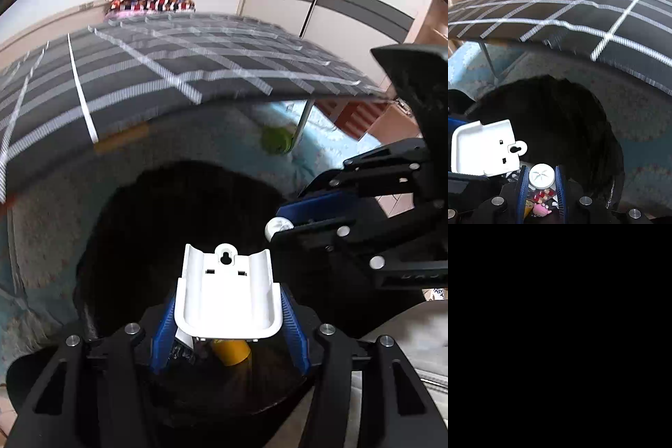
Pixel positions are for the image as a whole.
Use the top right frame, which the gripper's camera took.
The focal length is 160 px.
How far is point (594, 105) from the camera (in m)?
0.170
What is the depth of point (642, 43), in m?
0.070
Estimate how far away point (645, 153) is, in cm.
28.8
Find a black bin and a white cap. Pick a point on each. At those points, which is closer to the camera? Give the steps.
Black bin: at (571, 124), depth: about 19.3 cm
White cap: at (541, 176), depth: about 12.1 cm
Depths: 12.1 < 19.3
Closer: white cap
